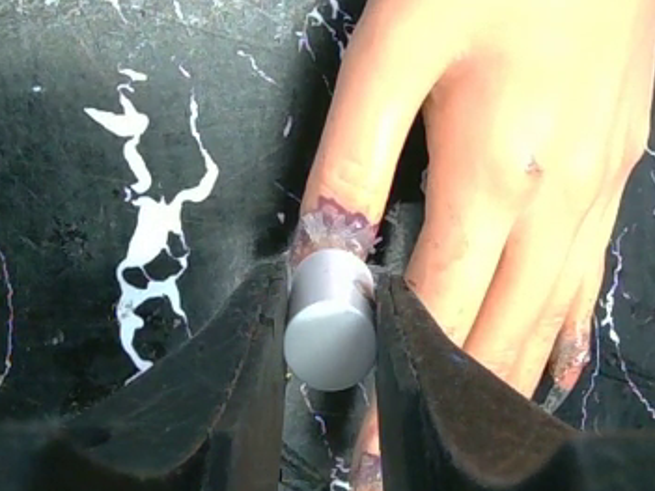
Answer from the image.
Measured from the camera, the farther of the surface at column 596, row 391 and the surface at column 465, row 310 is the surface at column 596, row 391.
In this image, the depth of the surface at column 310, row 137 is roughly 7.8 in.
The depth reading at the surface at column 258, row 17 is 7.4 in.
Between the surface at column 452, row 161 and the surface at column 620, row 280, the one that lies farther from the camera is the surface at column 620, row 280.
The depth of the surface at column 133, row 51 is 7.1 in.
